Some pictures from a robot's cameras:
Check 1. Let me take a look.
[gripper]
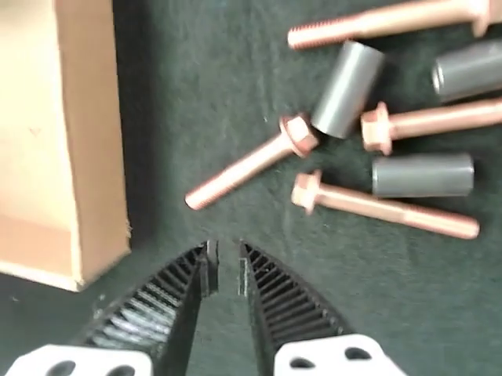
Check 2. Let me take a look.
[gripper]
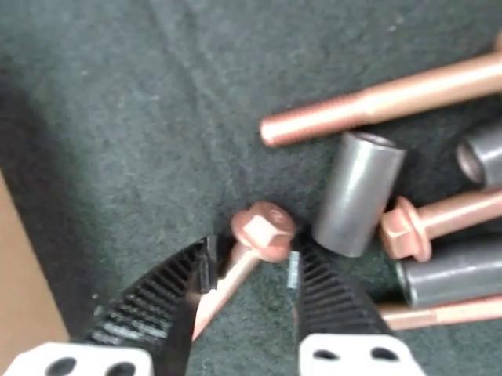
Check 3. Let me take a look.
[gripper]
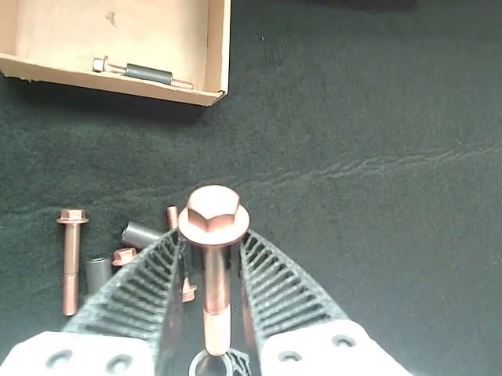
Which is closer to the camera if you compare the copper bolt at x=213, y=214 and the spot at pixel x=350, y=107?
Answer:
copper bolt at x=213, y=214
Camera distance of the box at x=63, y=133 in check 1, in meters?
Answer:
0.176
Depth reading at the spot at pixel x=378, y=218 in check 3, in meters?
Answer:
0.343
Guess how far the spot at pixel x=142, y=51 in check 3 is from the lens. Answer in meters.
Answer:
0.268
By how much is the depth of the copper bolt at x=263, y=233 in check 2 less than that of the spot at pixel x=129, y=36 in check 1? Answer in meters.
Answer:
0.071
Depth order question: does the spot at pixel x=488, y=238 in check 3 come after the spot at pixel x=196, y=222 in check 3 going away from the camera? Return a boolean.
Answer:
True
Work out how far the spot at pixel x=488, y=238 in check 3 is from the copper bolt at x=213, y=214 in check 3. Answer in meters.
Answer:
0.400
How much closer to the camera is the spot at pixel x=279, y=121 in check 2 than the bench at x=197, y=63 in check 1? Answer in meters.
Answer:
0.067
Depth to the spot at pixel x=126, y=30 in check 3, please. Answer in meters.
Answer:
0.264
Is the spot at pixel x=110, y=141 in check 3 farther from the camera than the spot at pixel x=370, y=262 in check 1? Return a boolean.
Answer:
True
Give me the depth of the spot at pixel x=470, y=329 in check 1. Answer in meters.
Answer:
0.183
